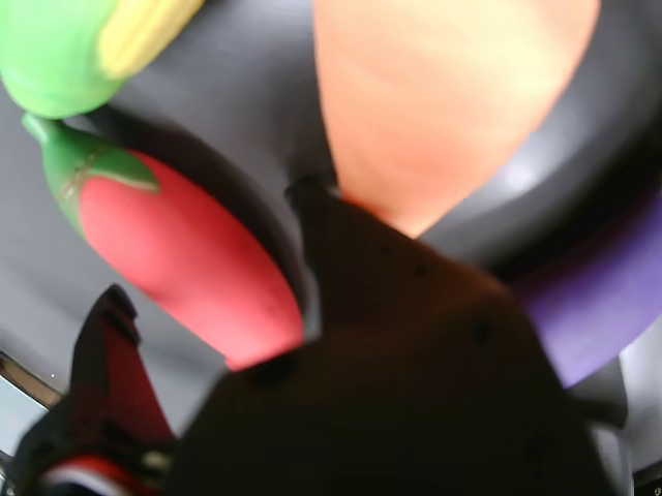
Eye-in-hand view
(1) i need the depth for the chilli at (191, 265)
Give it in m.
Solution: 0.125
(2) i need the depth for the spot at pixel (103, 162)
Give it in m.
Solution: 0.112
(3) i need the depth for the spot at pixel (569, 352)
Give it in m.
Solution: 0.111
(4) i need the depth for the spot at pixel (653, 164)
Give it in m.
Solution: 0.099
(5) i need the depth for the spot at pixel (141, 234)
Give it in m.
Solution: 0.116
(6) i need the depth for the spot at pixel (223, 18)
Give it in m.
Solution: 0.100
